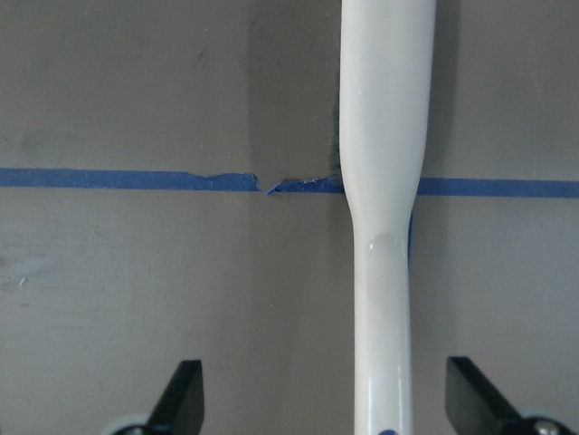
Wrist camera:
The along-axis distance from the fingertips to the brush @ 386,33 works out to 2.5 centimeters.
Centering the tool tip on the brush @ 386,33 calls for a sideways translation of 2.7 centimeters right.
